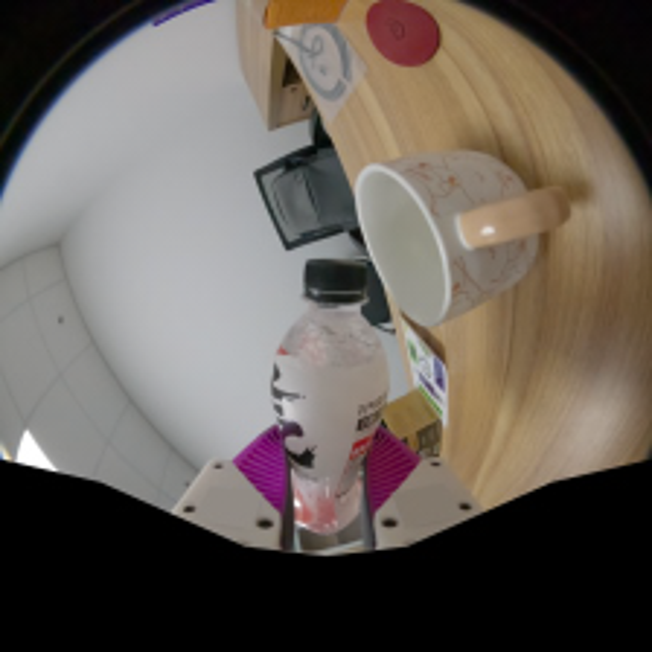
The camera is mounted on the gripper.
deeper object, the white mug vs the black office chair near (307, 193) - The black office chair
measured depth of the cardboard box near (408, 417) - 0.447 metres
